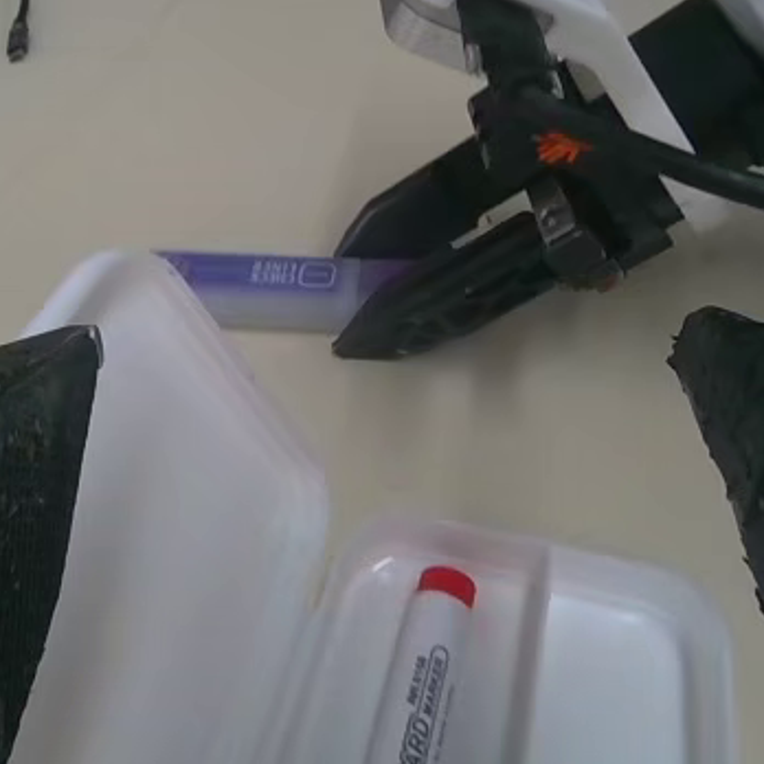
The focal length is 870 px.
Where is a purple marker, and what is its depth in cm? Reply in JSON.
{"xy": [249, 290], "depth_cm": 27.3}
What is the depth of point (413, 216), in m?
0.266
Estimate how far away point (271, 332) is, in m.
0.272
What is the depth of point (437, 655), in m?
0.191
